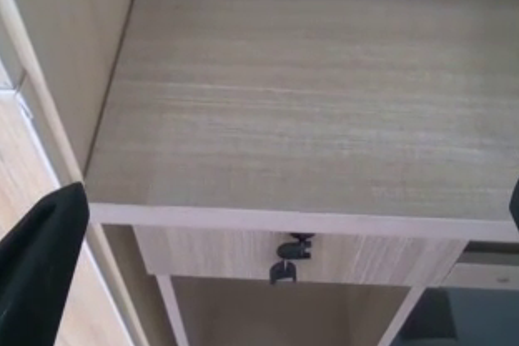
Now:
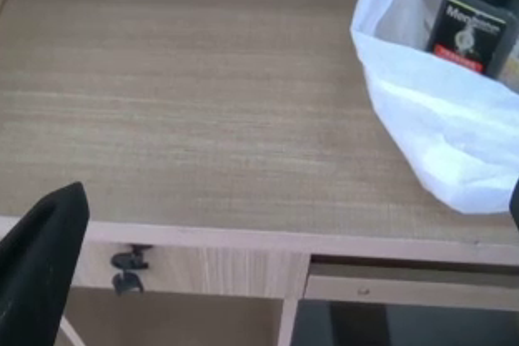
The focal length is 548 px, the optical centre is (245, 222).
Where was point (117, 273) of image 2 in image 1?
[277, 263]
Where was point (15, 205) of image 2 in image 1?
[191, 195]
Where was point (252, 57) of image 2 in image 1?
[393, 48]
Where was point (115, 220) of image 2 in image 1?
[293, 209]
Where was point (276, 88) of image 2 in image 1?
[425, 79]
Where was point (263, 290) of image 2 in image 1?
[404, 278]
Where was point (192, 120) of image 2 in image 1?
[348, 110]
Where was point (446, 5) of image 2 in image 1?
out of view
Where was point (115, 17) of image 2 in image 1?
[249, 9]
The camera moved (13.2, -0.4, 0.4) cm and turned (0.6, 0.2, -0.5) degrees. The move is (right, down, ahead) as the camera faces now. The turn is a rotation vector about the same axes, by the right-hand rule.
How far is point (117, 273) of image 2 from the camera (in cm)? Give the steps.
Same point in image 1: (277, 263)
Lens distortion: small
With the camera's turn undone = (277, 263) rotated by (-0.6, -0.2, 0.5) degrees = (275, 269)
Shift in x = 275 - 117 = 158 px
Pixels from centre = 275 - 245 = 30 px
Depth = (focal length * move right - pixels from centre * move ahead) / shift = (548 * 13.2 - 30 * 0.4) / 158 = (7233.6 - 12) / 158 = 7221.6 / 158 = 45.7 cm
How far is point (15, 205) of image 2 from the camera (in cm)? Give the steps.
Same point in image 1: (191, 195)
Lens distortion: small
With the camera's turn undone = (191, 195) rotated by (-0.6, -0.2, 0.5) degrees = (189, 200)
Shift in x = 189 - 15 = 174 px
Pixels from centre = 189 - 245 = -56 px
Depth = (focal length * move right - pixels from centre * move ahead) / shift = (548 * 13.2 - (-56) * 0.4) / 174 = (7233.6 - (-22.4)) / 174 = 7256 / 174 = 41.7 cm
